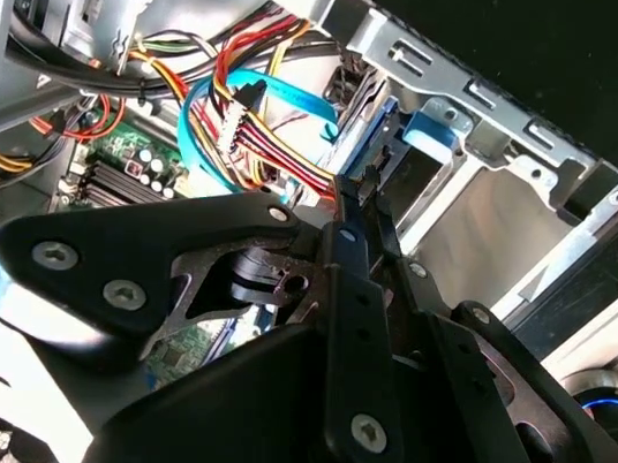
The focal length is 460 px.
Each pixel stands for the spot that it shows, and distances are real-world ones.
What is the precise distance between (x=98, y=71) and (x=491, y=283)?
0.766 feet

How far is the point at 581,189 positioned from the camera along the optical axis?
14.0cm

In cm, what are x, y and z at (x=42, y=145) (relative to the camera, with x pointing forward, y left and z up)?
(33.6, 19.3, 6.2)

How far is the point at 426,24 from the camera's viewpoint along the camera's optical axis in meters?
0.119

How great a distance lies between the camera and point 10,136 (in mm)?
340

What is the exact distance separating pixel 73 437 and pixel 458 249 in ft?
0.823

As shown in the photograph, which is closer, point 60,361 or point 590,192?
point 60,361

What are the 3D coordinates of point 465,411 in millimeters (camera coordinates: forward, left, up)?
(76, -27, -31)

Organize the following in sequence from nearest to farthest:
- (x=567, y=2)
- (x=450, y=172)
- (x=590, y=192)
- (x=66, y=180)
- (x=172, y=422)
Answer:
(x=172, y=422)
(x=567, y=2)
(x=590, y=192)
(x=450, y=172)
(x=66, y=180)

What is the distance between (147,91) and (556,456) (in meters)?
0.257

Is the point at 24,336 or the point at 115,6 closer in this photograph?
the point at 24,336

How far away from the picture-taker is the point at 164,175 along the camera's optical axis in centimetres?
32.8

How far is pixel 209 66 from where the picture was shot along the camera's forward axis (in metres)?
0.251

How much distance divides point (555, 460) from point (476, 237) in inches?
7.33

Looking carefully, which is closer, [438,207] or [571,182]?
[571,182]

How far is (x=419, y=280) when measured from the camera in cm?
12.3

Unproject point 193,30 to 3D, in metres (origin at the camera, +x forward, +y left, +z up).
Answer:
(0.293, 0.073, 0.127)

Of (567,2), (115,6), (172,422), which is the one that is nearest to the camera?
(172,422)

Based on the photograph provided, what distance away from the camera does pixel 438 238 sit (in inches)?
12.28

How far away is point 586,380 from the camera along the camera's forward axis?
383 mm

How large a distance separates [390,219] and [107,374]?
0.331 feet

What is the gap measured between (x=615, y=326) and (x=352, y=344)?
38.2cm

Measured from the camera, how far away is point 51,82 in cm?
26.7
